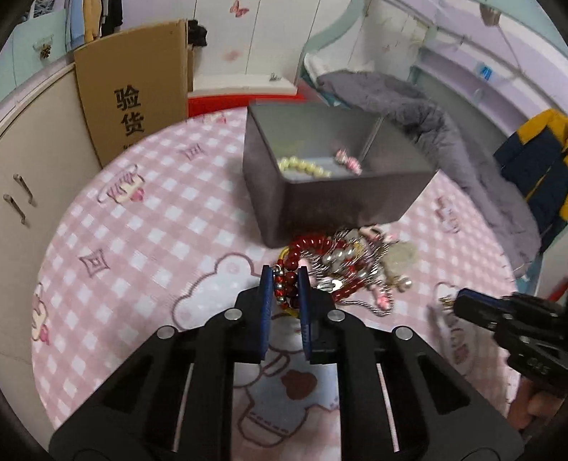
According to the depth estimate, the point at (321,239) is 15 cm from the camera.
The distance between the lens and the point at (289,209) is 13 cm.
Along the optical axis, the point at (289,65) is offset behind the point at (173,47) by 77 cm.
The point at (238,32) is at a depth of 95 cm.
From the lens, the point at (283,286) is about 13 cm away.
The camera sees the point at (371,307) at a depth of 15 cm.
